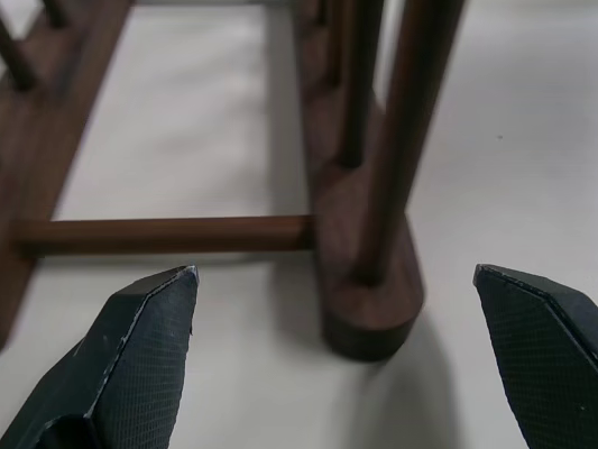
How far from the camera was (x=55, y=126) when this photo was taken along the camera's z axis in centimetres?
15.3

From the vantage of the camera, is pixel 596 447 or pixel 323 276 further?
pixel 323 276

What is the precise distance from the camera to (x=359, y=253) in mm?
107

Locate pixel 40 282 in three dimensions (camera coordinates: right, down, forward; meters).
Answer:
(-0.074, 0.017, 0.126)

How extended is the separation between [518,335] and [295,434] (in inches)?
2.12

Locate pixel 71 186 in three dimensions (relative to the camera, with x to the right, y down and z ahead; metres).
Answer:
(-0.079, -0.013, 0.153)

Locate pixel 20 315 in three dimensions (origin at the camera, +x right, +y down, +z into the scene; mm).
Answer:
(-76, 25, 119)

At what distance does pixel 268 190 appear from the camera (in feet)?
0.491

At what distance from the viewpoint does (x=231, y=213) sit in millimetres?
142

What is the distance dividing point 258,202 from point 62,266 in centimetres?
6.2

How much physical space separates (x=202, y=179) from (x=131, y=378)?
9.5cm

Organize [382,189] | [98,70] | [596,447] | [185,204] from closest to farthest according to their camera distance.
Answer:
1. [596,447]
2. [382,189]
3. [185,204]
4. [98,70]

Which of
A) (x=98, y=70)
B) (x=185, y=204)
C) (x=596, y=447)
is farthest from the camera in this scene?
(x=98, y=70)

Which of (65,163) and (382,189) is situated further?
(65,163)

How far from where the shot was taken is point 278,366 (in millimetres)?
111

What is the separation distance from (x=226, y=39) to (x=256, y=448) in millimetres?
180

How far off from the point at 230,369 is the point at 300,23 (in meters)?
0.145

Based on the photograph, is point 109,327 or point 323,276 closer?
point 109,327

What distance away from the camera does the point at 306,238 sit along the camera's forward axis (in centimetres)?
12.9

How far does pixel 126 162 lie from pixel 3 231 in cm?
4.9

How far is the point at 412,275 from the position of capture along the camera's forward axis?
111mm

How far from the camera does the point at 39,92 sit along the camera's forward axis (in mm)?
159

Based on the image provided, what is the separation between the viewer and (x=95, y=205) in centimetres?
14.6
